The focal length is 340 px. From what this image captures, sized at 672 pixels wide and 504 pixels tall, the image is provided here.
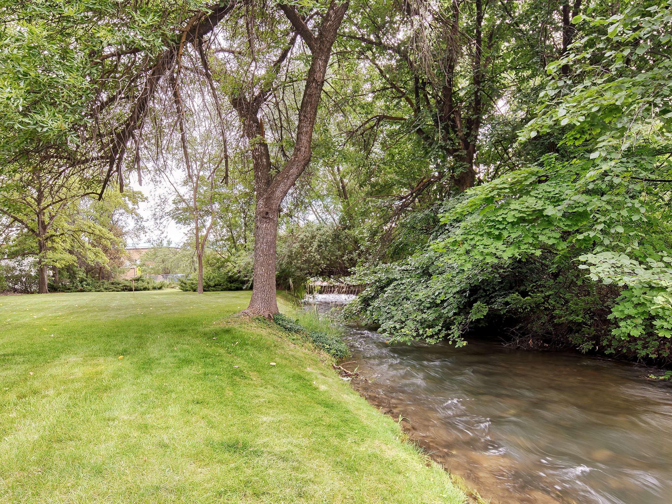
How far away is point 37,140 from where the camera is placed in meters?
5.26

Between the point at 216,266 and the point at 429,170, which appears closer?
the point at 429,170

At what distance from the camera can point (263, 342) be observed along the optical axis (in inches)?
250

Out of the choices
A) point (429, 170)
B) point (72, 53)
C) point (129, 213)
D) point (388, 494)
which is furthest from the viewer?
point (129, 213)

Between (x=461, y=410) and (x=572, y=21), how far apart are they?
5.31 m

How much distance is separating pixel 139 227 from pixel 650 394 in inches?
1282

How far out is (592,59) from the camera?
278 inches

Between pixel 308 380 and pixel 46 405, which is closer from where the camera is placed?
pixel 46 405

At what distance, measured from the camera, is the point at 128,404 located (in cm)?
362

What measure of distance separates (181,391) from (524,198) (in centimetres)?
521

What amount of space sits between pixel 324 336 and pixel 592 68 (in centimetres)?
712

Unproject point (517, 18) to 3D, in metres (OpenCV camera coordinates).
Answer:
(4.39, -5.61, 7.90)

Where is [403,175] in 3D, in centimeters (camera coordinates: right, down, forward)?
(230, -255, 1109)

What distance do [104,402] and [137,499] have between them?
5.52 feet

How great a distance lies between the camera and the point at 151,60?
6.06 meters

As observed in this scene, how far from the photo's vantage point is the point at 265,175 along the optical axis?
8.45 m

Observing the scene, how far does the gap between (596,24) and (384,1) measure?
6.02m

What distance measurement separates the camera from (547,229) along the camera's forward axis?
4.65 meters

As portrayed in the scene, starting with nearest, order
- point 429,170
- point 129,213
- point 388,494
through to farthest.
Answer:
point 388,494, point 429,170, point 129,213

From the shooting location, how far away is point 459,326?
684 centimetres

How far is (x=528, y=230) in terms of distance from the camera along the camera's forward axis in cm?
472

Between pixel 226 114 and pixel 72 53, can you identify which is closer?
pixel 72 53

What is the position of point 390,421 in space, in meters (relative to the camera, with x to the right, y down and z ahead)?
(0.73, 2.23, 4.40)
